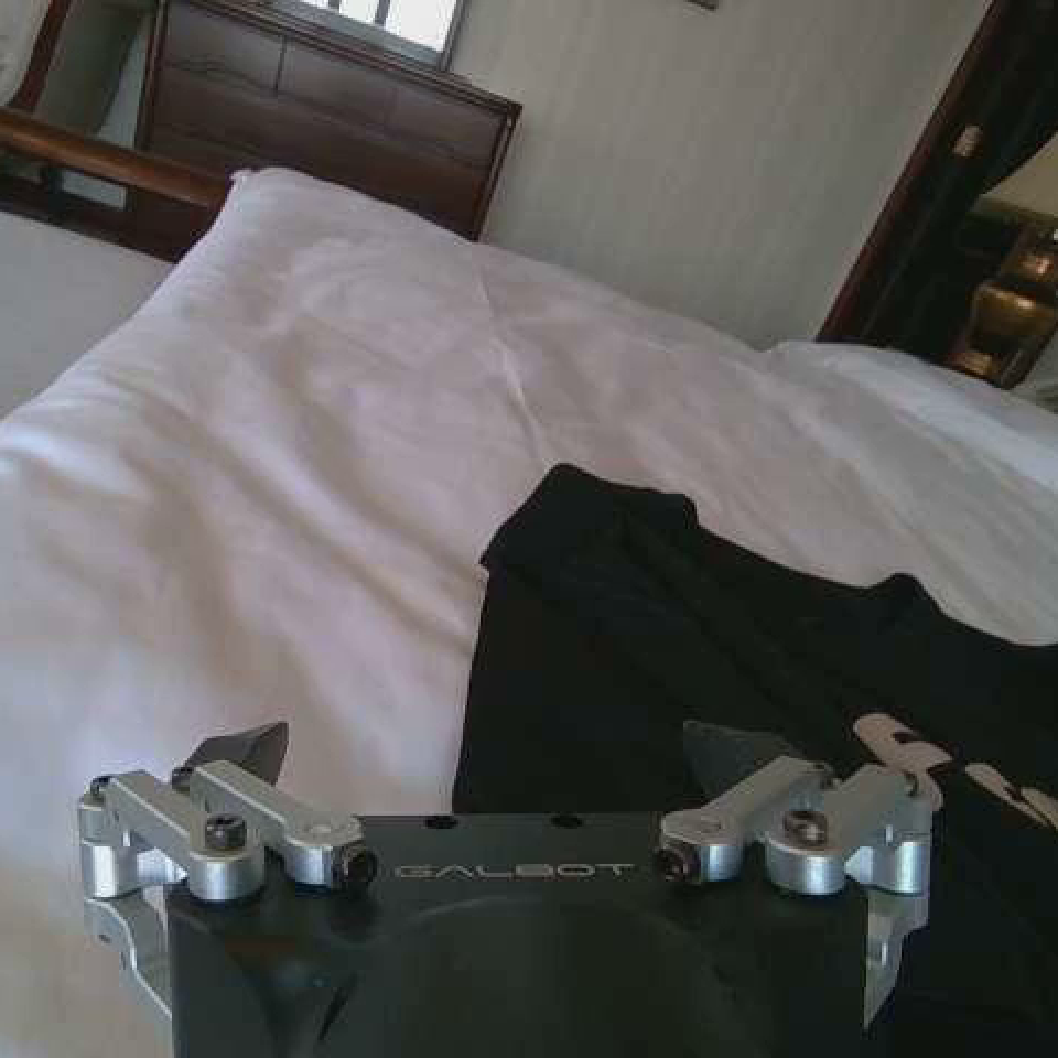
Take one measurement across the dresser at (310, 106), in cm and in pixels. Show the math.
Real size: about 109.6 cm
Edges: (150, 62), (500, 160)
Size in the image = sqrt((500 - 150)^2 + (160 - 62)^2) = 363 px
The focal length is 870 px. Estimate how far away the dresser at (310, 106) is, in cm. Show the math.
Distance = focal length * real size / size in the image = 870 * 109.6 / 363 = 262.7 cm
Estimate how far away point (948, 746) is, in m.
0.412
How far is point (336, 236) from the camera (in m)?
1.095
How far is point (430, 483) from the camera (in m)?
0.488
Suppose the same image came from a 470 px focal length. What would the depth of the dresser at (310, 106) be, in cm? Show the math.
Distance = focal length * real size / size in the image = 470 * 109.6 / 363 = 141.9 cm
